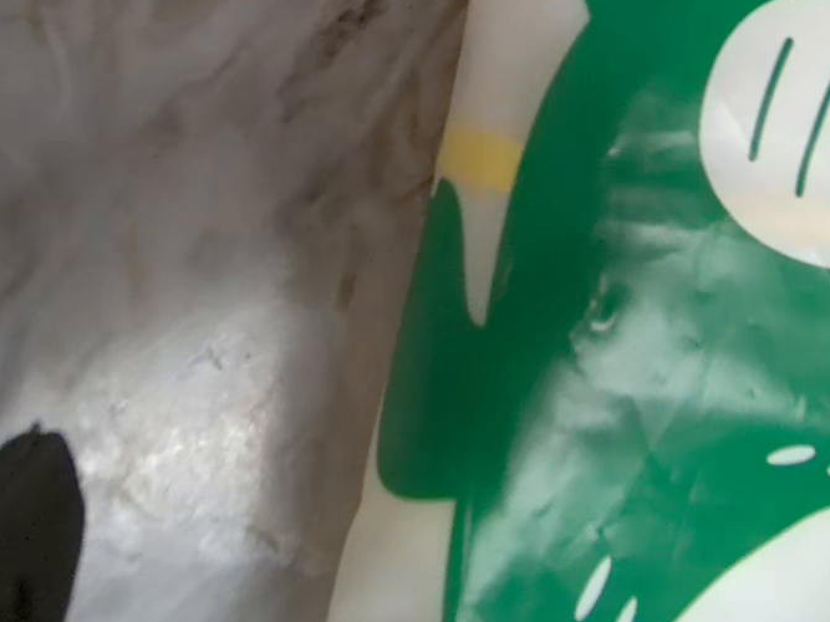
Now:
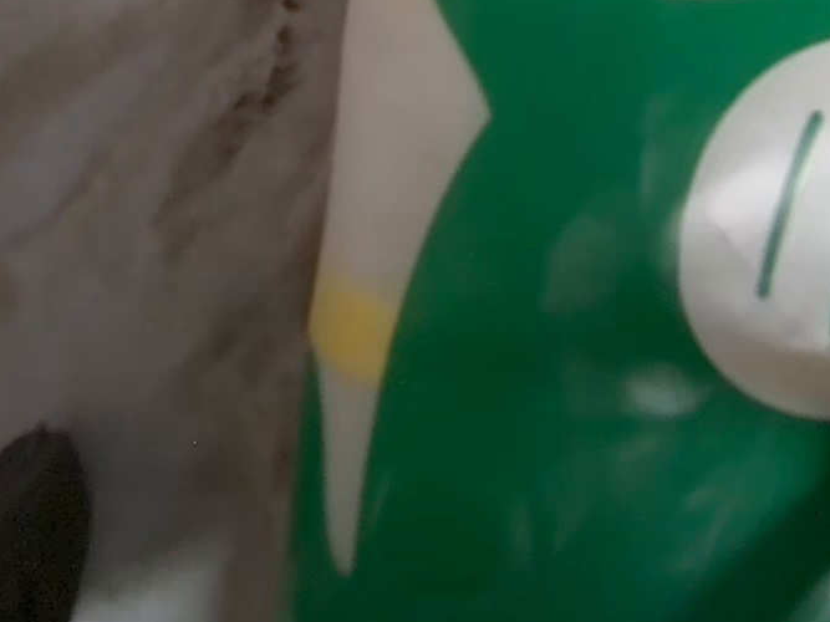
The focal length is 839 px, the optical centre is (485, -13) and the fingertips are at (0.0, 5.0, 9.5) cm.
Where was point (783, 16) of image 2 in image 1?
out of view
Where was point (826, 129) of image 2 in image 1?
[795, 50]
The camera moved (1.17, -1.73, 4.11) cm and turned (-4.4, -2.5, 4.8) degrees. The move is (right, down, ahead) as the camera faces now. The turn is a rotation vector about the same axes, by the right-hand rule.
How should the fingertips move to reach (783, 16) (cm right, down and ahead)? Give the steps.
Same point in image 1: out of view, so can't triangulate
Depth ≈ 8.6 cm
Right of the camera = (x − centre x) × depth / focal length = (783 − 485) × 8.6 / 839 = 3.1 cm
Down from the camera = (y − centre y) × depth / focal length = (16 − (-13)) × 8.6 / 839 = 0.3 cm
From the fingertips = (right, down, depth) − fingertips = (3.1, 0.3, 8.6) − (0.0, 5.0, 9.5) = (3.1, -4.7, -0.9) cm
Between the fingers? no
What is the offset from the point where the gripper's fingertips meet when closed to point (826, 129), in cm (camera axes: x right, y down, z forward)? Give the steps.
Same point in image 1: (795, 50)
Lens distortion: small
Corrected for the turn = (795, 50) rotated by (4.4, 2.5, -4.8) degrees = (838, -42)
Disparity in y = -42 − 129 = -171 px
Pixels from centre = -42 − (-13) = -29 px
Depth = (focal length × move down − pixels from centre × move ahead) / disparity = (839 × (-1.73) − (-29) × 4.11) / (-171) = (-1451.47 − (-119.19)) / (-171) = -1332.28 / (-171) = 7.8 cm
Right of the camera = (x − centre x) × depth / focal length = (826 − 485) × 7.8 / 839 = 3.2 cm
Down from the camera = (y − centre y) × depth / focal length = (129 − (-13)) × 7.8 / 839 = 1.3 cm
From the fingertips = (right, down, depth) − fingertips = (3.2, 1.3, 7.8) − (0.0, 5.0, 9.5) = (3.2, -3.7, -1.7) cm
Between the fingers? no
